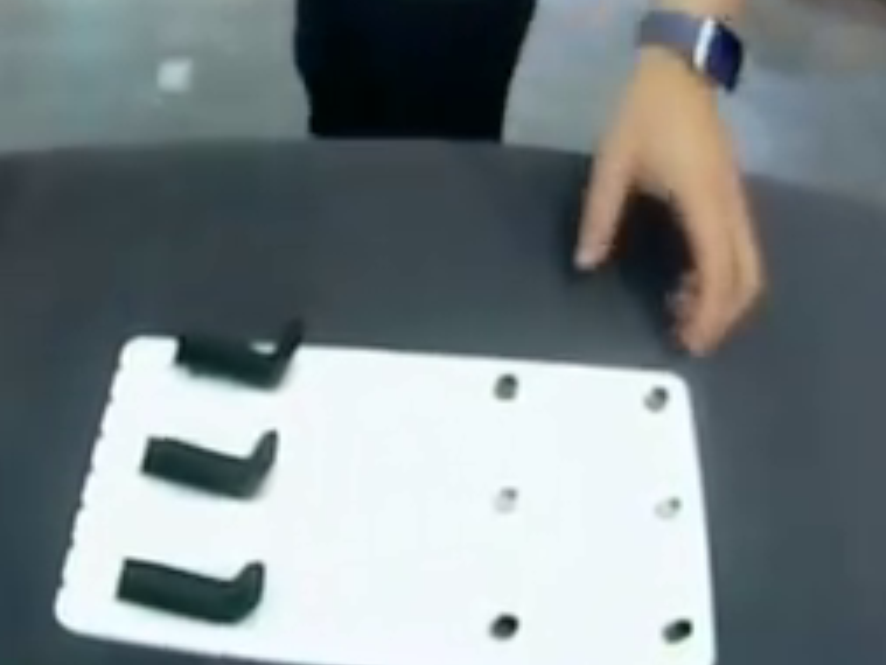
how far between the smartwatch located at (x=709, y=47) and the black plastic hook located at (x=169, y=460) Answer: ~35.7 centimetres.
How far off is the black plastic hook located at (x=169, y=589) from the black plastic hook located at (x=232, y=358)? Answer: ~11.6 centimetres.
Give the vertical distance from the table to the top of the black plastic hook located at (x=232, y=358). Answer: ~2.8 centimetres.
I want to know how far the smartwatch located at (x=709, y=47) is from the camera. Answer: ~32.9 centimetres.
